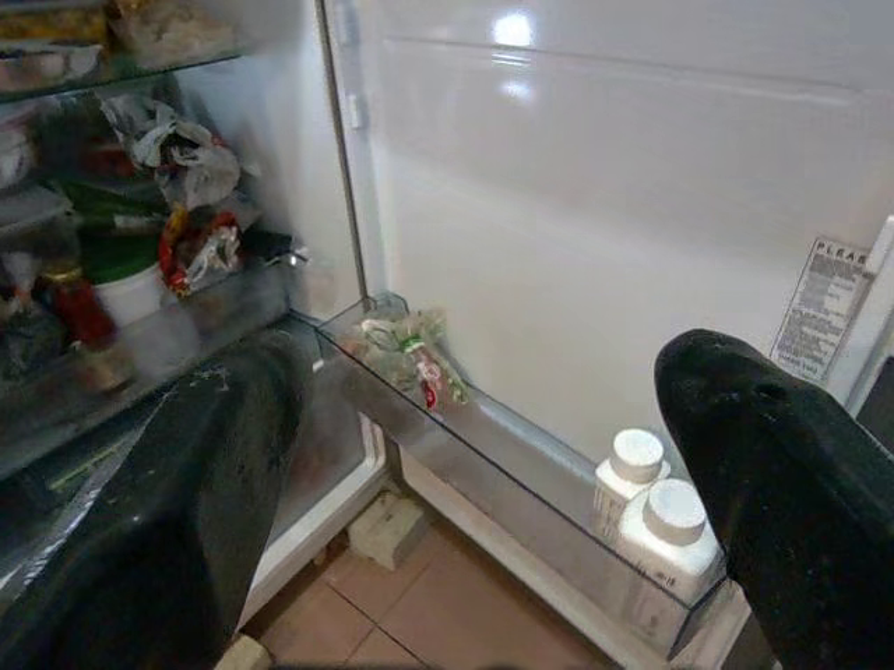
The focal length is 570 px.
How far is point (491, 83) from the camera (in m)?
0.436
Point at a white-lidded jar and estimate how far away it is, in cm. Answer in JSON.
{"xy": [634, 464], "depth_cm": 40.6}
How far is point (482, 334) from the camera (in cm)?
57.9
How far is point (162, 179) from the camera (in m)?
0.666
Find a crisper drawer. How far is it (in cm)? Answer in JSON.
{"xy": [532, 503], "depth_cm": 45.1}
